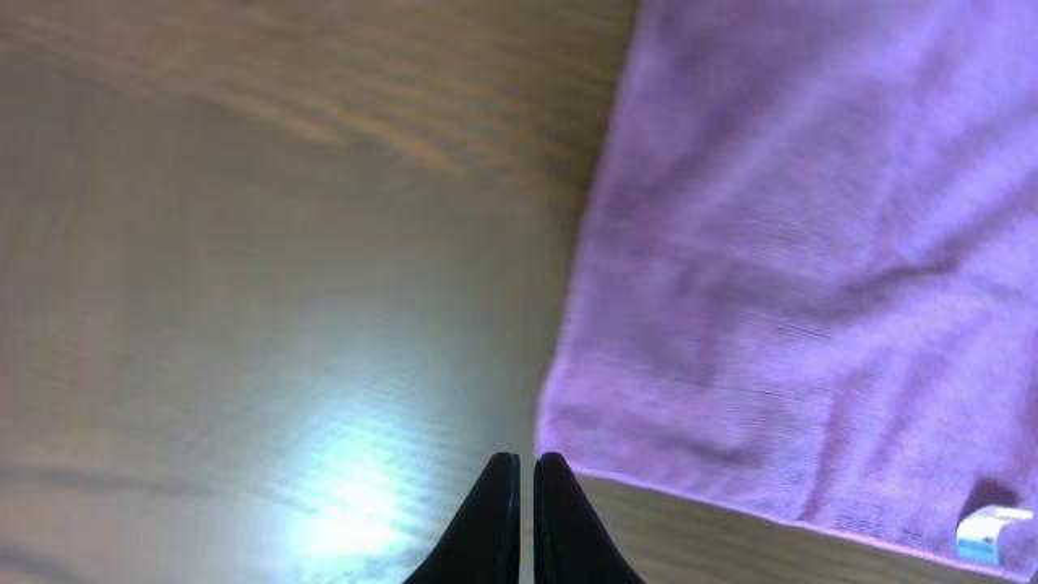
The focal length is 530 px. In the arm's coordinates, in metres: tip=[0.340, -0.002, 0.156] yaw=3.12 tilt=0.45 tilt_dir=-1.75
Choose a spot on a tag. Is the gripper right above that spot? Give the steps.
Tag: pixel (985, 521)
Spot straight below the gripper: (494, 356)
Gap right in the picture ≈ 0.252 m
Gap up in the picture ≈ -0.084 m
Picture right, in the arm's axes = (cos(yaw), sin(yaw)) = (cos(3.12), sin(3.12)) = (-1.000, 0.022)
Picture up, in the arm's axes = (-sin(yaw), cos(yaw)) = (-0.022, -1.000)
Move = gap right × picture right + gap up × picture up = 0.252 × (-1.000, 0.022) + (-0.084) × (-0.022, -1.000) = (-0.250, 0.090) m
Goal = tip + move = (0.340, -0.002) + (-0.250, 0.090) = (0.090, 0.088) m
Distance to move = √((-0.250)² + 0.090²) = 0.266 m
Lined up (within 0.02 m)? 0.266 ≥ 0.02, so no
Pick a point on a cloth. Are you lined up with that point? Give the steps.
Cloth: pixel (790, 378)
Spot straight below the gripper: (494, 356)
Gap right in the picture ≈ 0.152 m
Gap up in the picture ≈ -0.012 m
Picture right, in the arm's axes = (cos(yaw), sin(yaw)) = (cos(3.12), sin(3.12)) = (-1.000, 0.022)
Picture up, in the arm's axes = (-sin(yaw), cos(yaw)) = (-0.022, -1.000)
Move = gap right × picture right + gap up × picture up = 0.152 × (-1.000, 0.022) + (-0.012) × (-0.022, -1.000) = (-0.152, 0.015) m
Goal = tip + move = (0.340, -0.002) + (-0.152, 0.015) = (0.188, 0.013) m
Distance to move = √((-0.152)² + 0.015²) = 0.153 m
Lined up (within 0.02 m)? 0.153 ≥ 0.02, so no
